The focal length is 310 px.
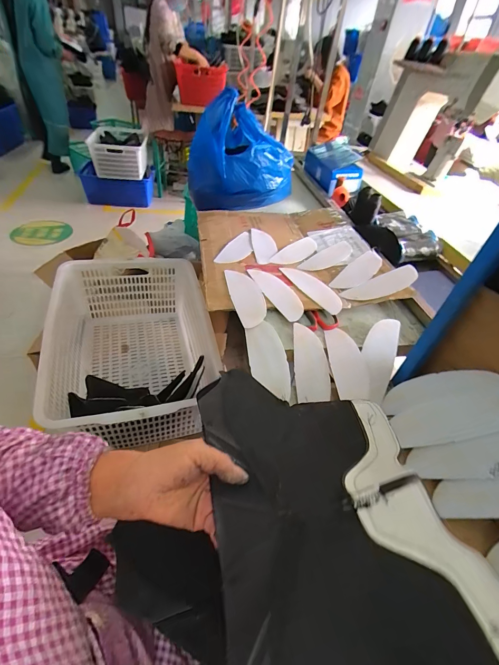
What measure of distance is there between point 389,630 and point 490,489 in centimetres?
32.2

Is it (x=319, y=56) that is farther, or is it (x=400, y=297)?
(x=319, y=56)

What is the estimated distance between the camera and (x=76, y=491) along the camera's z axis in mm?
291

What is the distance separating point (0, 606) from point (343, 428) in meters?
0.320

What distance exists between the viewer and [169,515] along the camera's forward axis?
11.24 inches

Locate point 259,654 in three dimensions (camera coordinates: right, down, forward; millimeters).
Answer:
(7, 226, 219)

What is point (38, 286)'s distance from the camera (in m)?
1.698

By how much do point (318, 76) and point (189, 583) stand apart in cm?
287.9

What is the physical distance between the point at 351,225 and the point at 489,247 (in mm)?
642

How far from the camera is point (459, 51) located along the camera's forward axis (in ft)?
4.342

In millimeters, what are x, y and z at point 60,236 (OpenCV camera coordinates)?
(-1274, -645, 2102)

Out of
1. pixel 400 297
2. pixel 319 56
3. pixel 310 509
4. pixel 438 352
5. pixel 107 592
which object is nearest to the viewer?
pixel 310 509

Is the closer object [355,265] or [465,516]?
[465,516]

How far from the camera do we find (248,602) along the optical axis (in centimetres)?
23.1

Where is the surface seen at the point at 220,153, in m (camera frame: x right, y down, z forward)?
(-0.089, -0.553, 0.964)

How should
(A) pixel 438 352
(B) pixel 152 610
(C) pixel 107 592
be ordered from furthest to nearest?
(A) pixel 438 352 → (C) pixel 107 592 → (B) pixel 152 610

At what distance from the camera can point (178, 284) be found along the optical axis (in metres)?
1.130

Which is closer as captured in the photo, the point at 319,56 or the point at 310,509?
the point at 310,509

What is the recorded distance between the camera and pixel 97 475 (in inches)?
11.81

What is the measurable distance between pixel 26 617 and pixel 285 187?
1.206 meters

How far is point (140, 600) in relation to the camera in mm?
335

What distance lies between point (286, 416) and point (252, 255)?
1.918ft

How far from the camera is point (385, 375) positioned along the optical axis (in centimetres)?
63.2
